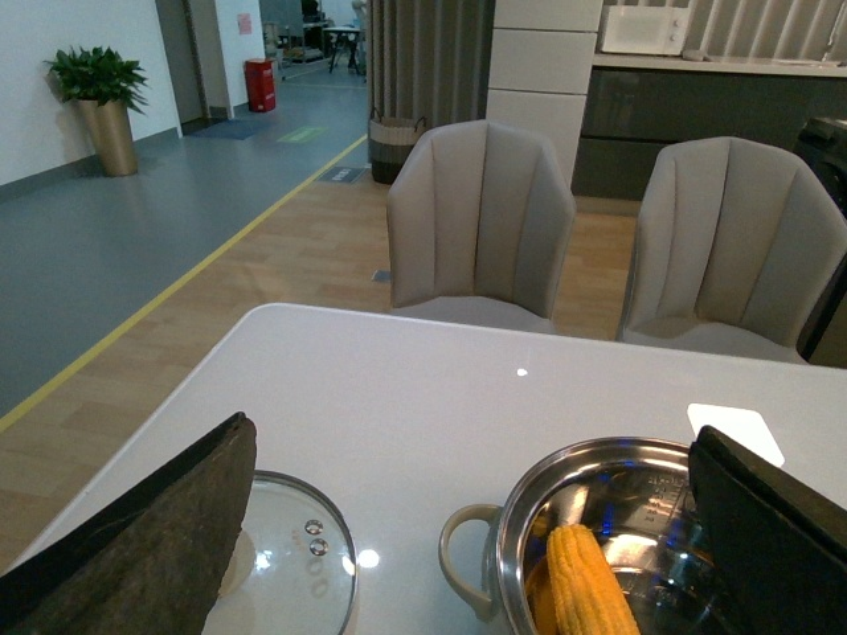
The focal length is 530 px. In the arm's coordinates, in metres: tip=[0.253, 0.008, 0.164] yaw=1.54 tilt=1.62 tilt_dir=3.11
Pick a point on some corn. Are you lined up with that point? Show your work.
Corn: at (589, 584)
Going straight down, the gripper lands: below the picture
Offset right in the picture: about 0.103 m
Offset up in the picture: about 0.141 m
Picture right, in the arm's axes = (cos(yaw), sin(yaw)) = (cos(1.54), sin(1.54)) = (0.031, 1.000)
Picture up, in the arm's axes = (-sin(yaw), cos(yaw)) = (-1.000, 0.031)
Move = offset right * picture right + offset up * picture up = 0.103 * (0.031, 1.000) + 0.141 * (-1.000, 0.031) = (-0.138, 0.107) m
New position = tip + move = (0.253, 0.008) + (-0.138, 0.107) = (0.115, 0.115) m
Distance to move = sqrt((-0.138)^2 + 0.107^2) = 0.175 m
Lined up (within 0.02 m)? 0.175 >= 0.02, so no
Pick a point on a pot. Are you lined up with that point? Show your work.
Pot: at (523, 498)
Going straight down, the gripper lands: below the picture
Offset right in the picture: about 0.066 m
Offset up in the picture: about 0.191 m
Picture right, in the arm's axes = (cos(yaw), sin(yaw)) = (cos(1.54), sin(1.54)) = (0.031, 1.000)
Picture up, in the arm's axes = (-sin(yaw), cos(yaw)) = (-1.000, 0.031)
Move = offset right * picture right + offset up * picture up = 0.066 * (0.031, 1.000) + 0.191 * (-1.000, 0.031) = (-0.189, 0.072) m
New position = tip + move = (0.253, 0.008) + (-0.189, 0.072) = (0.064, 0.080) m
Distance to move = sqrt((-0.189)^2 + 0.072^2) = 0.202 m
Lined up (within 0.02 m)? 0.202 >= 0.02, so no
